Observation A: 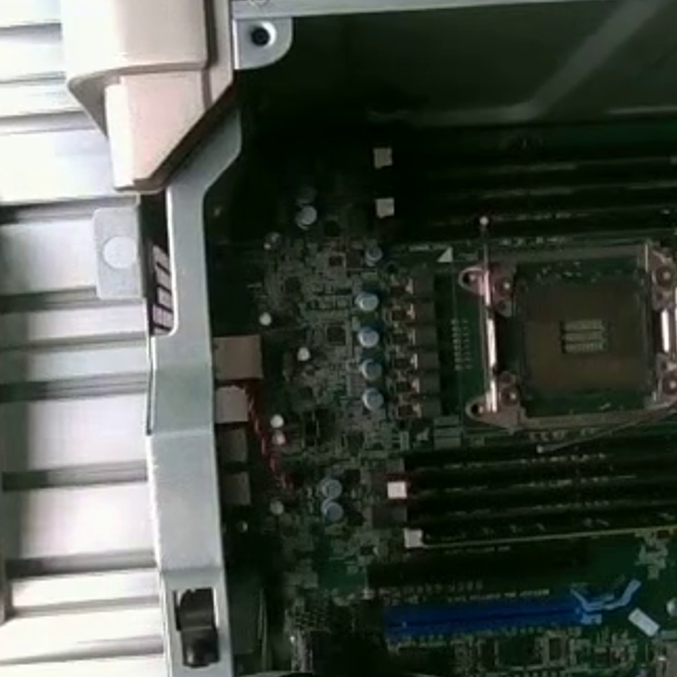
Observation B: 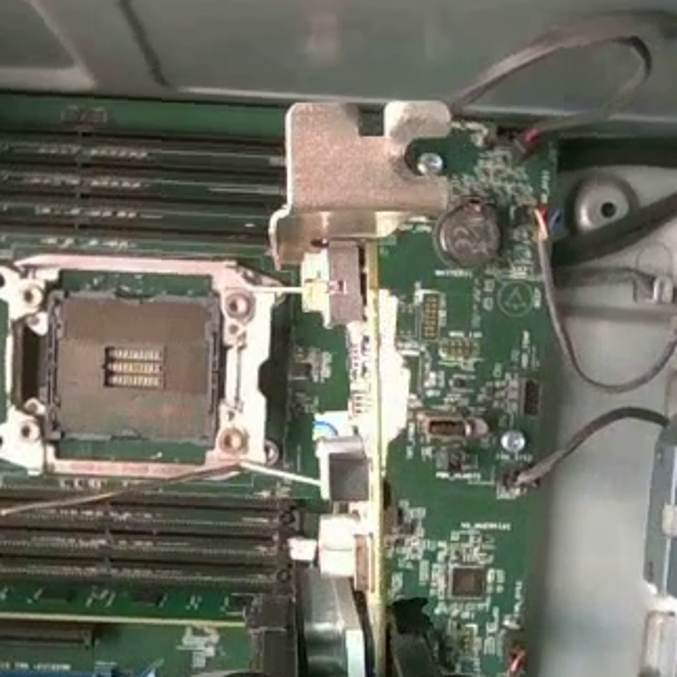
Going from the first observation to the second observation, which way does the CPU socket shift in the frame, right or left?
Left.
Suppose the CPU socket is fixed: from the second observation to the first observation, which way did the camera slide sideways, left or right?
Left.
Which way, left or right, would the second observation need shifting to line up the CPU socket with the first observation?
Right.
